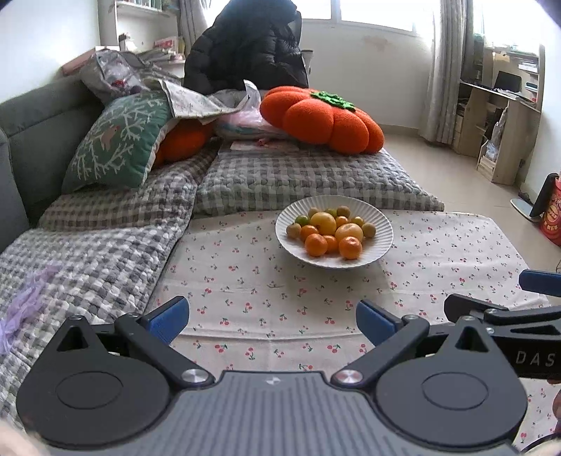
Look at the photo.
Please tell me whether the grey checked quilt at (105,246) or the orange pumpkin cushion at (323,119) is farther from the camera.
The orange pumpkin cushion.
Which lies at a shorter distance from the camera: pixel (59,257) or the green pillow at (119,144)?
Pixel (59,257).
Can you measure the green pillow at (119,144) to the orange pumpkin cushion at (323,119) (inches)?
Approximately 19.6 inches.
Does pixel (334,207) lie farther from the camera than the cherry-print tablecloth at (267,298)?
Yep.
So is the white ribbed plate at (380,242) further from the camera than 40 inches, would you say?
Nope.
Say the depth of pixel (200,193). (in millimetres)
Approximately 565 millimetres.
